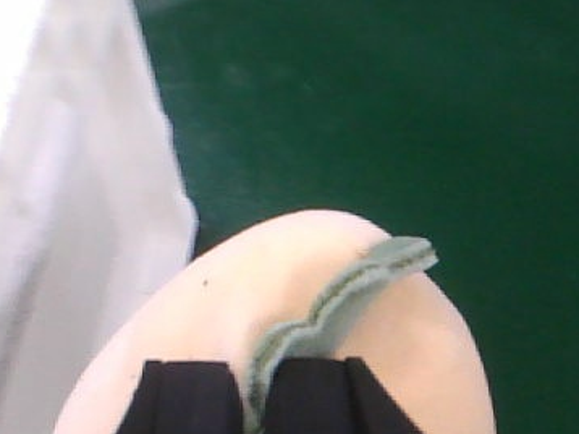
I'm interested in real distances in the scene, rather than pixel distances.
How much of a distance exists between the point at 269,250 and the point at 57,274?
0.444 feet

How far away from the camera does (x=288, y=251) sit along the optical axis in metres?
0.130

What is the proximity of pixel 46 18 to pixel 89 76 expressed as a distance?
0.151 feet

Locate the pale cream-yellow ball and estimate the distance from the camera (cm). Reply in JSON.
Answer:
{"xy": [384, 329], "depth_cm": 13.1}

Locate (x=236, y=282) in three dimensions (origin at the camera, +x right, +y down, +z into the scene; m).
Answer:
(-0.008, 0.011, 0.128)

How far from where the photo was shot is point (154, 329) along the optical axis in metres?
0.132

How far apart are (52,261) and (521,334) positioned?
241 millimetres

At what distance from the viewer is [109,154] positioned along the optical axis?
0.289 metres

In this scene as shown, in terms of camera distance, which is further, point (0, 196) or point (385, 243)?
point (0, 196)

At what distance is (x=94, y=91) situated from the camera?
259mm

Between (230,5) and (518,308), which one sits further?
(230,5)

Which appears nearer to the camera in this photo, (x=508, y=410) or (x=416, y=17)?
(x=508, y=410)

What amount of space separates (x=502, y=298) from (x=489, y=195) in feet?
0.199

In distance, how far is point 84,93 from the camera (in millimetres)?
250

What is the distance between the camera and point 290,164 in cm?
44.4

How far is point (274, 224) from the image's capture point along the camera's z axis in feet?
0.452

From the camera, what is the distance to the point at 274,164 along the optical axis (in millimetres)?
444

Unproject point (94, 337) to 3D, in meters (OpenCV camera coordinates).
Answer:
(-0.073, 0.045, 0.296)
